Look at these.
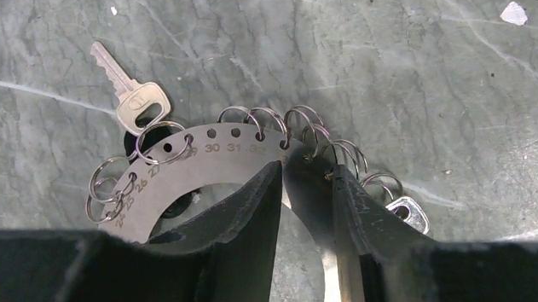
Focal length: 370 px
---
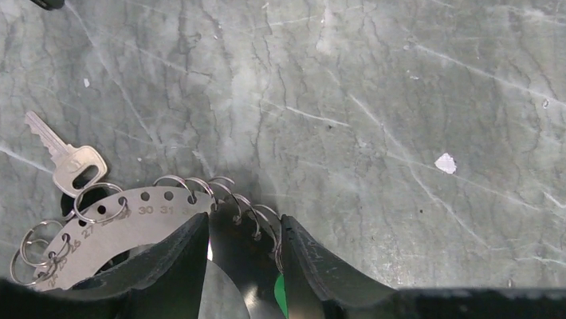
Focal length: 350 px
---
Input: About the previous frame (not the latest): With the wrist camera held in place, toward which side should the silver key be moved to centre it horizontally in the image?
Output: left
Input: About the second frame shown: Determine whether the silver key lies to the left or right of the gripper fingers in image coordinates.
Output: left
